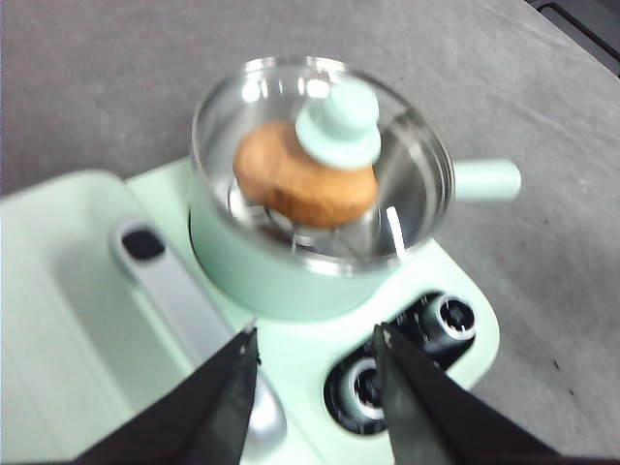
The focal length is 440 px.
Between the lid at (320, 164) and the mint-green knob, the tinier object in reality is the mint-green knob.
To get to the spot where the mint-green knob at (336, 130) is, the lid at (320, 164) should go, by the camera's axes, 0.8 cm to the right, 1.3 cm up and 3.0 cm back.
